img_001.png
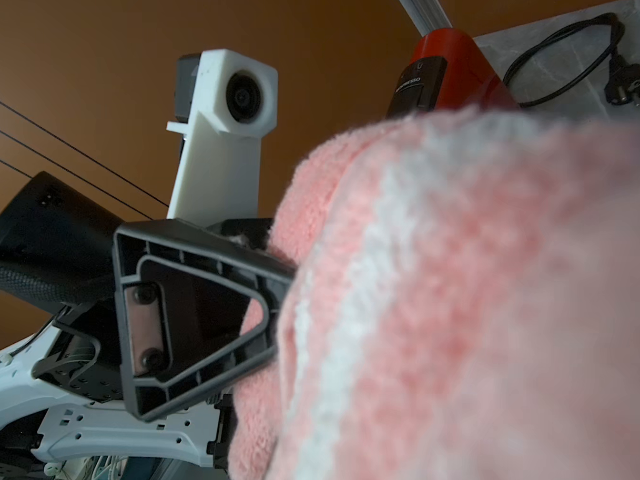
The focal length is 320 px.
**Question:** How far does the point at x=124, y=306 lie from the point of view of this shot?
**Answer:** 114 mm

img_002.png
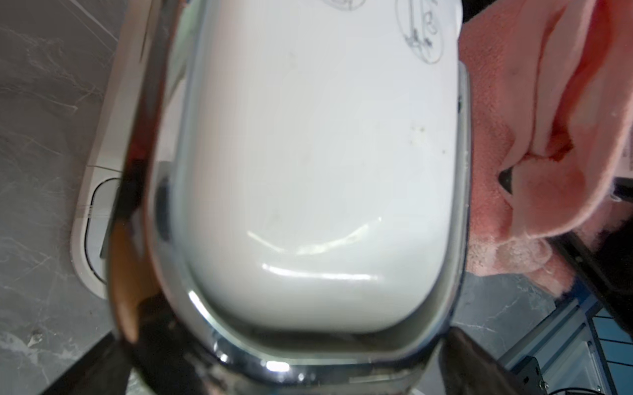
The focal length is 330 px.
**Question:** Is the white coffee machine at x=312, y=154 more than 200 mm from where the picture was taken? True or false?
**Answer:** False

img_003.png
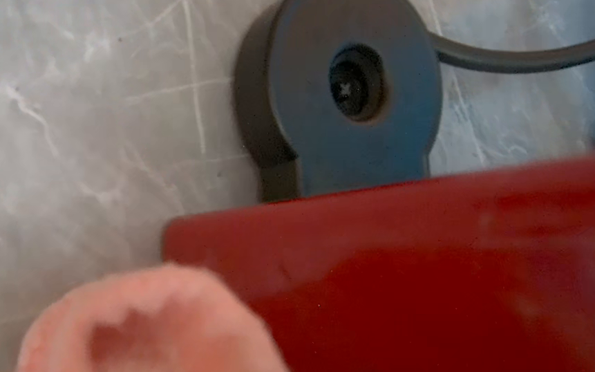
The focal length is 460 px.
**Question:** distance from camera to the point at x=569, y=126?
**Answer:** 225 mm

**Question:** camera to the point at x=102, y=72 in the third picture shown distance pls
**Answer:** 119 mm

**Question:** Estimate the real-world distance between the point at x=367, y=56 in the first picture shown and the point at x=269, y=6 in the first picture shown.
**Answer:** 222 mm

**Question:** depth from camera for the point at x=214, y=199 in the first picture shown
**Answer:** 158 mm

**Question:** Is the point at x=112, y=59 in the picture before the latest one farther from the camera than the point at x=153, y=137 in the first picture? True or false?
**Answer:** False

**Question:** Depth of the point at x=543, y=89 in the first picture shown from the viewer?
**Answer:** 491 mm

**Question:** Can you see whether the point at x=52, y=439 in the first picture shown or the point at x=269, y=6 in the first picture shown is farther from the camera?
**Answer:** The point at x=269, y=6 in the first picture shown

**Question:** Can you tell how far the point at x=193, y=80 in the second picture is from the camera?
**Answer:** 65 mm

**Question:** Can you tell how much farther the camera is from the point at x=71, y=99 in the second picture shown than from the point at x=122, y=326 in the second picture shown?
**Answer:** 171 mm

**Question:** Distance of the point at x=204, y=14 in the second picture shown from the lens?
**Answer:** 66 mm

